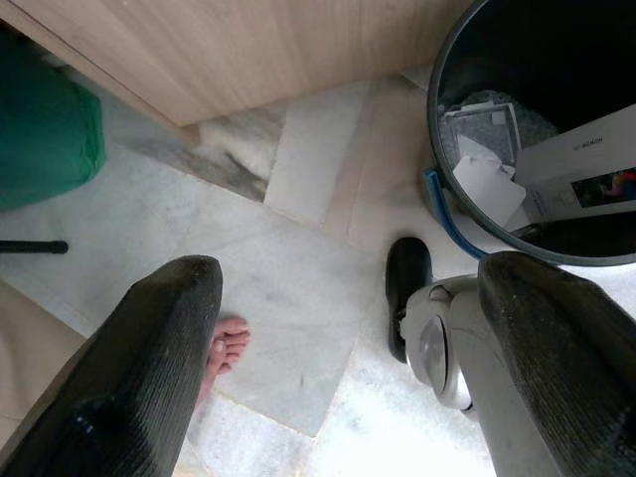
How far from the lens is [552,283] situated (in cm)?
7.5

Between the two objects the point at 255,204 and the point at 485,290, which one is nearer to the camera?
the point at 485,290

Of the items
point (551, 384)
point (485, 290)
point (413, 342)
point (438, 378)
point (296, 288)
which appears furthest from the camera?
point (296, 288)

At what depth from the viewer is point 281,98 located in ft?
1.959

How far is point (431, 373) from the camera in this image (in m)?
0.319

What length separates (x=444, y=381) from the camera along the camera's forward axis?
11.39 inches

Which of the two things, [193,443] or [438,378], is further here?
[193,443]

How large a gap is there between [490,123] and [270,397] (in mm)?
544

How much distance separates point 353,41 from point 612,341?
480mm

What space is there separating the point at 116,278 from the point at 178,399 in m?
0.702

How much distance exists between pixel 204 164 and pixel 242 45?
293 millimetres

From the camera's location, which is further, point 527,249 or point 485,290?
point 527,249

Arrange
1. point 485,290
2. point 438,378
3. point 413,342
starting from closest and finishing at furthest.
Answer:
point 485,290 → point 438,378 → point 413,342

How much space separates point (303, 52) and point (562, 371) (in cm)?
47.5

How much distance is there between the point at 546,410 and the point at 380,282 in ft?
1.897

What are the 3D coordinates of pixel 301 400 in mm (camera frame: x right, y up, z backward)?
(-32, -262, -639)

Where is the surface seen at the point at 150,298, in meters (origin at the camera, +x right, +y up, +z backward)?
(-0.031, -0.011, -0.072)

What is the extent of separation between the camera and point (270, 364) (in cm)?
64.7

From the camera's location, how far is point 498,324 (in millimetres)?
90

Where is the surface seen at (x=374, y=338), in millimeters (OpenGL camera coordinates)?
(83, -161, -638)

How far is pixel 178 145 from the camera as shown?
2.266 feet

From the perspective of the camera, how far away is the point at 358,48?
1.624 feet

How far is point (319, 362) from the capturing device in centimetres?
64.1
